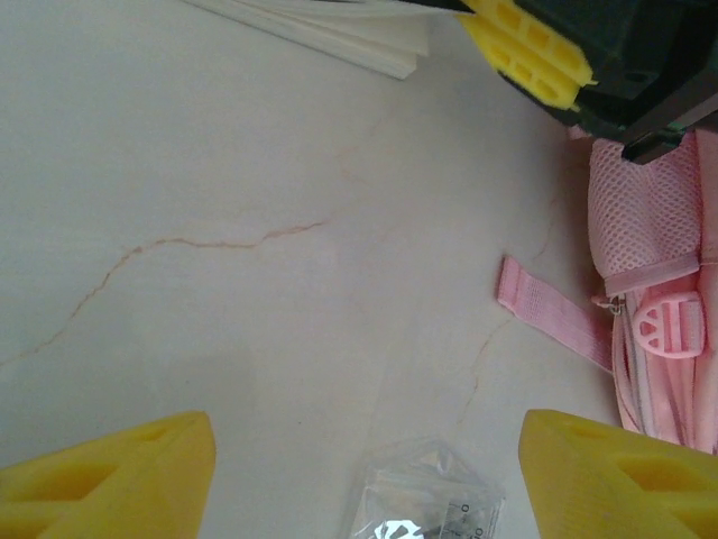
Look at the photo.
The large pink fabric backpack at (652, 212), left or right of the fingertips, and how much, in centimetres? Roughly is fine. Right: 15 cm
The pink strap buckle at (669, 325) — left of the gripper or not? No
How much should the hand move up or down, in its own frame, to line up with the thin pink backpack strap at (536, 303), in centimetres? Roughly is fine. Down: 5 cm
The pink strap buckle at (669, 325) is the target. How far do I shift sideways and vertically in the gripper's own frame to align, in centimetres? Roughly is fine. Right: 15 cm; down: 5 cm
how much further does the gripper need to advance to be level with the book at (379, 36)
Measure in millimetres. 148 mm
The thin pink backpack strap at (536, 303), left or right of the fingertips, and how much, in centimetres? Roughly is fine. Right: 9 cm
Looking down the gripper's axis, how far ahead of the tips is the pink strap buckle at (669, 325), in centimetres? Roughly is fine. 12 cm
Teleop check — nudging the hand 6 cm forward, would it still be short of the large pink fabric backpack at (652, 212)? Yes
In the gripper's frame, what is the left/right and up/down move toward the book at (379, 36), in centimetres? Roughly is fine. Right: 1 cm; up: 8 cm
